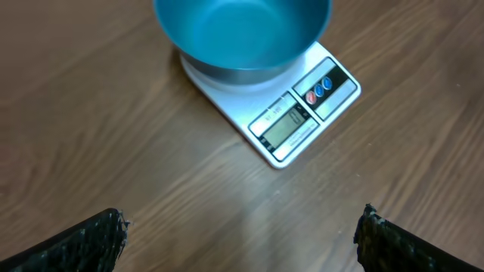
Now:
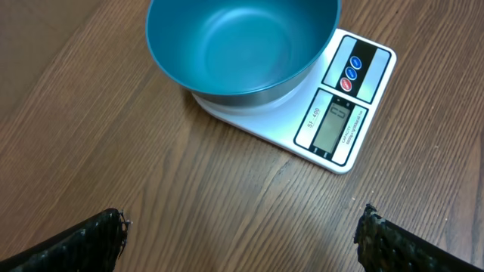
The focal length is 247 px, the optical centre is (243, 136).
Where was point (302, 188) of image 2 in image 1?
[240, 168]
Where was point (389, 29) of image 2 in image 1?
[365, 68]
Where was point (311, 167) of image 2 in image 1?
[255, 154]
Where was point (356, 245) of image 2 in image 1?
[264, 227]
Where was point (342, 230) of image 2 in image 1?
[257, 213]
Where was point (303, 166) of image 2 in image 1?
[249, 151]
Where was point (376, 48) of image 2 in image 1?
[348, 78]
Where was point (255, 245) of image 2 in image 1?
[183, 199]
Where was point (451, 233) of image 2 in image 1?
[338, 243]
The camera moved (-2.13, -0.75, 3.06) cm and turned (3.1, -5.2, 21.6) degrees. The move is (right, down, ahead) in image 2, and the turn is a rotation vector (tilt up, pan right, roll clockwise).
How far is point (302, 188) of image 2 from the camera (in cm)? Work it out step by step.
Match in image 1: (240, 168)
Lens distortion: small
Corrected for the turn = (240, 168) rotated by (-3.1, 5.2, -21.6) degrees = (277, 176)
Parallax in x = 277 − 302 = -25 px
Pixels from centre = 277 − 243 = 34 px
Depth = (focal length × move right − pixels from centre × move ahead) / parallax = (247 × (-2.13) − 34 × 3.06) / (-25) = (-526.11 − 104.04) / (-25) = -630.15 / (-25) = 25.2 cm
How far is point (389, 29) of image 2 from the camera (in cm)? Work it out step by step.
Match in image 1: (365, 68)
Lens distortion: small
Corrected for the turn = (365, 68) rotated by (-3.1, 5.2, -21.6) degrees = (358, 34)
Parallax in x = 358 − 389 = -31 px
Pixels from centre = 358 − 243 = 115 px
Depth = (focal length × move right − pixels from centre × move ahead) / parallax = (247 × (-2.13) − 115 × 3.06) / (-31) = (-526.11 − 351.9) / (-31) = -878.01 / (-31) = 28.3 cm
